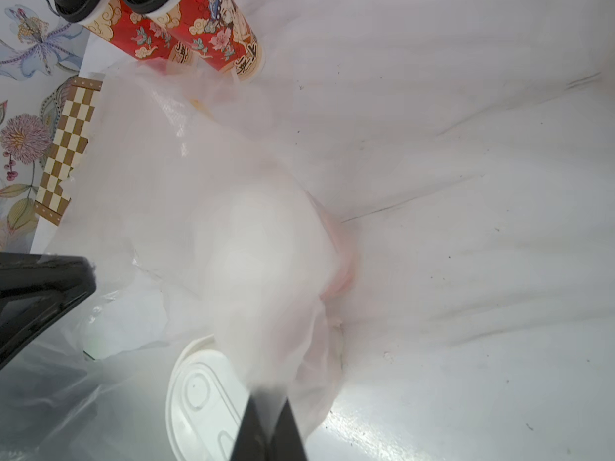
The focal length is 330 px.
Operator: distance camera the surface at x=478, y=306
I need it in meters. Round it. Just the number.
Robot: 0.31
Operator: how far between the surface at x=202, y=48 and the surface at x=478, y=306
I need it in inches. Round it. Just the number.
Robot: 14
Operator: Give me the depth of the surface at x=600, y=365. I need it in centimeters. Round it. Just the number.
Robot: 28
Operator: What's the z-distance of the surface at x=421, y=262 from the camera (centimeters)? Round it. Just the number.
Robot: 33
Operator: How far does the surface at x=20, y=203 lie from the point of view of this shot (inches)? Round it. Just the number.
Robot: 24
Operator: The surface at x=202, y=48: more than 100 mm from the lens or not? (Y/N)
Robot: Y
